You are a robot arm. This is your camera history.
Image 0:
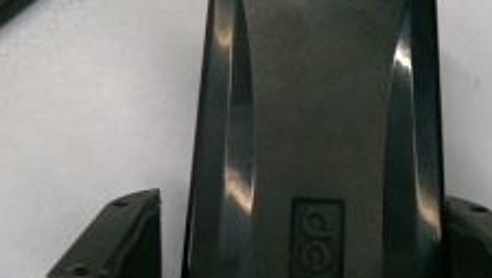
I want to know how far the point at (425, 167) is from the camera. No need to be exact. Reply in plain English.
About 8 centimetres.

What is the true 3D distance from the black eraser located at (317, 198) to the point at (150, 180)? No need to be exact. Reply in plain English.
The distance is about 5 centimetres.

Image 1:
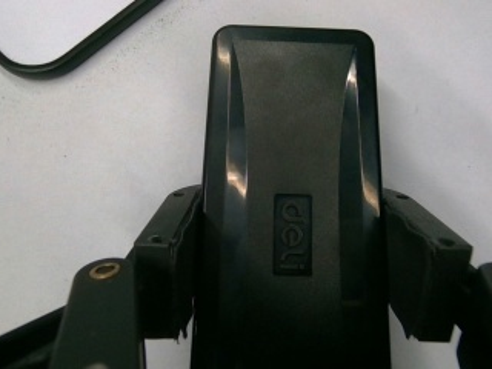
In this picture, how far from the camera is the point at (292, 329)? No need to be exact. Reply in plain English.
Its depth is about 7 centimetres.

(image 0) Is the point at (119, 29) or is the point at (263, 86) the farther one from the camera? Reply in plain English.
The point at (119, 29) is further away.

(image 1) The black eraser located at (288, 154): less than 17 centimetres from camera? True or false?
true

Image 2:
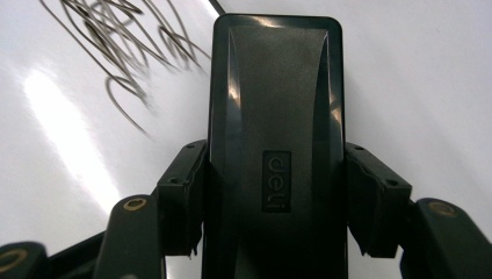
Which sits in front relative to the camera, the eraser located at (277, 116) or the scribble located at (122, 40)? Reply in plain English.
The eraser is nearer.

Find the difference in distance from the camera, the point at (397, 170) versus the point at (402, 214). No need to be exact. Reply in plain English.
Depth difference is 6 centimetres.

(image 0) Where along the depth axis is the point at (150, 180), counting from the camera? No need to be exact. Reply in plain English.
I'd say 12 centimetres.

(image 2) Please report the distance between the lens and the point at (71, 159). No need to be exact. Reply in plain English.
I'd estimate 11 centimetres.

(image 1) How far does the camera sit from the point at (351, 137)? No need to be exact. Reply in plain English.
Maybe 8 centimetres.

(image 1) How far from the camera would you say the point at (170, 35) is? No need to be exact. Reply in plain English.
About 13 centimetres from the camera.

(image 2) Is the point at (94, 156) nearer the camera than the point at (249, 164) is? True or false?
false

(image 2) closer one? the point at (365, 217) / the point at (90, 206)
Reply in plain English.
The point at (365, 217).

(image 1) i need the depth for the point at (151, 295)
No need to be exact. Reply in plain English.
I'd say 6 centimetres.

